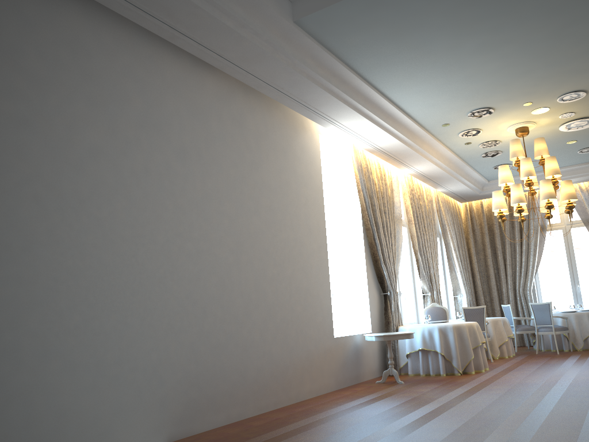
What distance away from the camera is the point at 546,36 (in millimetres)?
6312

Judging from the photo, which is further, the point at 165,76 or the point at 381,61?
the point at 381,61

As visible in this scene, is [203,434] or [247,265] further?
[247,265]

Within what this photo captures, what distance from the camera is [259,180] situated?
22.3 feet

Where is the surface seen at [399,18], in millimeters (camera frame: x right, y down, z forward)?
(1177, -2273, 5719)

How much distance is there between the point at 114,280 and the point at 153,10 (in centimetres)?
258

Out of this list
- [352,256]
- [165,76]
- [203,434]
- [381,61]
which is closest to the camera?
[203,434]

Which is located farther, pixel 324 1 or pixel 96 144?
pixel 324 1

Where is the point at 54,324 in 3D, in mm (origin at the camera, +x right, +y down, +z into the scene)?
(-1928, 833, 4095)

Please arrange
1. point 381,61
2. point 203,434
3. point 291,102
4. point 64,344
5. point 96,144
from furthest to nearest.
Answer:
point 291,102 > point 381,61 > point 203,434 > point 96,144 > point 64,344

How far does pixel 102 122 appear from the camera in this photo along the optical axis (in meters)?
4.79

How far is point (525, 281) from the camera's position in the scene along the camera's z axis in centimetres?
1352

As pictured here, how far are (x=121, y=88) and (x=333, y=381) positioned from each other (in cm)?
506

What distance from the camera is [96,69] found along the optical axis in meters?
4.83

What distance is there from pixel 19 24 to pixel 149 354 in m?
3.09

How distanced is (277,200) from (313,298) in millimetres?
1566

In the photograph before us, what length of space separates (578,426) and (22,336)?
15.5ft

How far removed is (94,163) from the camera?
4.65m

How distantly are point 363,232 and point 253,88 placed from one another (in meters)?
3.58

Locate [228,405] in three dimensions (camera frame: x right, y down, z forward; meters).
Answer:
(-0.73, 2.04, 5.64)

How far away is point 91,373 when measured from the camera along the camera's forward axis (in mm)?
4305

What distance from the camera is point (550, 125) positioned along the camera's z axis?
31.1 feet

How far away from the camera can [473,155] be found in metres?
11.0
